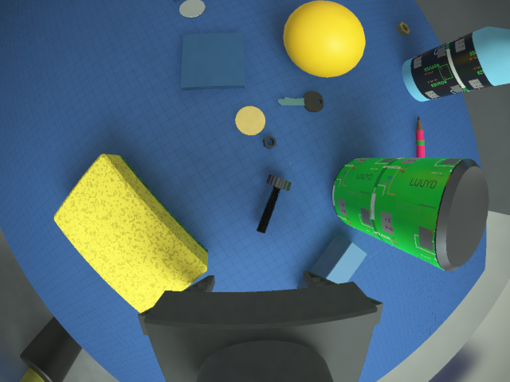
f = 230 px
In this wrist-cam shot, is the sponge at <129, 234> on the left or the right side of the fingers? That's left.
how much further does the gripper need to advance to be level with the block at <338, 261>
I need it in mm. Close to 13 mm.
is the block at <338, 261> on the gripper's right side yes
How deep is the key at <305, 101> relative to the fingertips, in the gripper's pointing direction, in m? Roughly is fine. It's 0.03 m.
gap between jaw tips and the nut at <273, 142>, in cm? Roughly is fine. My estimate: 11 cm.
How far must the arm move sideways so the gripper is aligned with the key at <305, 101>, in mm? Something like 41 mm to the right.
